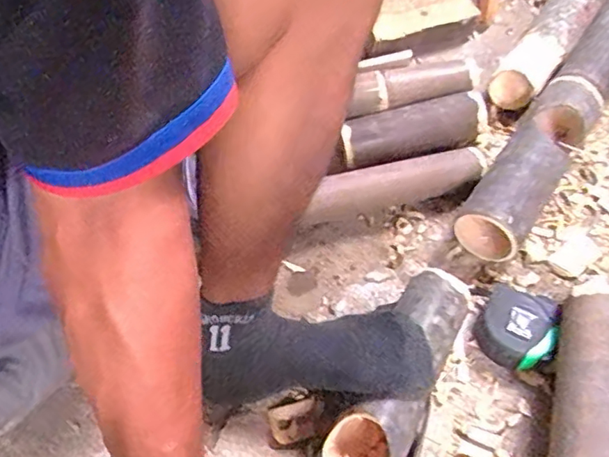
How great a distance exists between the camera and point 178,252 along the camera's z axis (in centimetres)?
31.8

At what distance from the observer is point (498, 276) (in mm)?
647

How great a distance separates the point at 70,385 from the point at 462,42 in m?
0.688

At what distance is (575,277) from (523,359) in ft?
0.449

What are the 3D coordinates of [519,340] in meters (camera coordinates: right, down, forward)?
(0.213, 0.111, 0.564)

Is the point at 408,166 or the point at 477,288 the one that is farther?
the point at 408,166

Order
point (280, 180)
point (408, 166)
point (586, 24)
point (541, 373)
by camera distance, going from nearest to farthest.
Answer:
point (280, 180) < point (541, 373) < point (408, 166) < point (586, 24)

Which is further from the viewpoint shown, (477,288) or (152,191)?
(477,288)

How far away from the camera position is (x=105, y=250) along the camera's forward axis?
11.87 inches

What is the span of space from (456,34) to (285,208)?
524 mm

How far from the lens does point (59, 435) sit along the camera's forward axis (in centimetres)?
53.0

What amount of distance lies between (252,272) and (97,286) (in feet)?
0.649

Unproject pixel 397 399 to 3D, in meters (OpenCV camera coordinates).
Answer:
(0.081, 0.148, 0.488)

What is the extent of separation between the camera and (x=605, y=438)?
47.4 centimetres

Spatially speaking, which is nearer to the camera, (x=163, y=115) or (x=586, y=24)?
(x=163, y=115)

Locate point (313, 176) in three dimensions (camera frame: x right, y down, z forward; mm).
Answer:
(6, -38, 409)

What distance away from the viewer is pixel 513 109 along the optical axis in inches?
30.31

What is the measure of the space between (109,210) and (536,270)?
0.511 metres

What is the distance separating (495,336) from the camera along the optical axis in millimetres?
575

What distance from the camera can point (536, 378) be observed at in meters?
0.570

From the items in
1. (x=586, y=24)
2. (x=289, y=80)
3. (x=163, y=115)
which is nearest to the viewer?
(x=163, y=115)

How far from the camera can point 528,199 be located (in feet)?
2.028

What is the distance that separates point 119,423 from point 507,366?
1.366 feet
